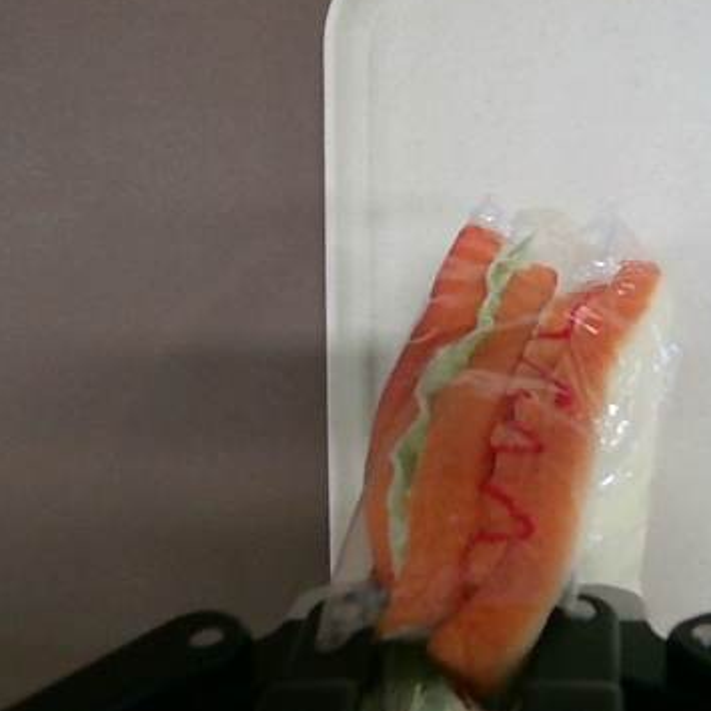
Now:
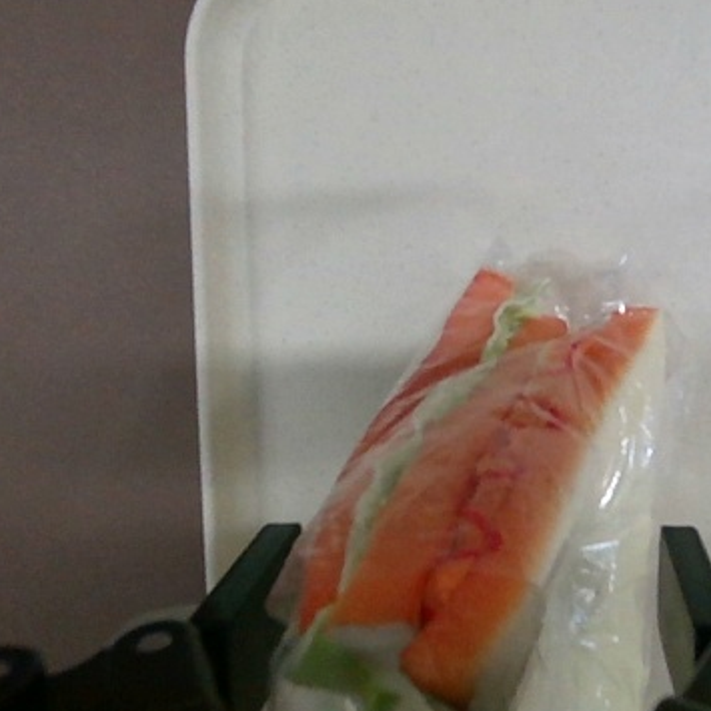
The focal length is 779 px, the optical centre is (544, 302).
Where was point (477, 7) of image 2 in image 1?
[585, 6]
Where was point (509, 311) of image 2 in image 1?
moved
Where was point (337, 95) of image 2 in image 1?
[456, 80]
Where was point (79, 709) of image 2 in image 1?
on the gripper
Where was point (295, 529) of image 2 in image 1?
on the gripper
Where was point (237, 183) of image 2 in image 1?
[363, 155]
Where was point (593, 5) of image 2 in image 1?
[688, 9]
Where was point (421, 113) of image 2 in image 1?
[532, 98]
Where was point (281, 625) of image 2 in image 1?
on the gripper
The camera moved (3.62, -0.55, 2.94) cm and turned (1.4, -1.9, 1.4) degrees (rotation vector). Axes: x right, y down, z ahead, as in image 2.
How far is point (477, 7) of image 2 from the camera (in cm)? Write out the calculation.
Same point in image 1: (585, 6)
Lens distortion: small
Corrected for the turn = (585, 6) rotated by (-1.4, 1.9, -1.4) degrees = (604, 26)
Disparity in x = 604 - 477 = 127 px
Pixels from centre = 604 - 544 = 60 px
Depth = (focal length * move right - pixels from centre * move ahead) / disparity = (779 * 3.62 - 60 * 2.94) / 127 = (2819.98 - 176.4) / 127 = 2643.58 / 127 = 20.8 cm
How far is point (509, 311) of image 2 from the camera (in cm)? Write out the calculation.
Same point in image 1: it moved, so can't triangulate
Estimated depth: about 18.5 cm
